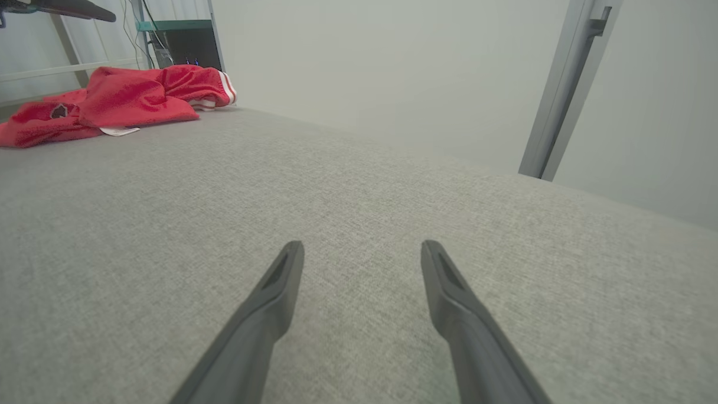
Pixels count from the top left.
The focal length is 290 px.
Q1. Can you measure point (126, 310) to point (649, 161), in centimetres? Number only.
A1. 61

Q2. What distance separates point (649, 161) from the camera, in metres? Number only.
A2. 0.41

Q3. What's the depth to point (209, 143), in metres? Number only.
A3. 0.29

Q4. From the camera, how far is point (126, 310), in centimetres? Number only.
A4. 11

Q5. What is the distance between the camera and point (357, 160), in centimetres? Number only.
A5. 26

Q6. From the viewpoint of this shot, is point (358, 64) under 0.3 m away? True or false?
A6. false

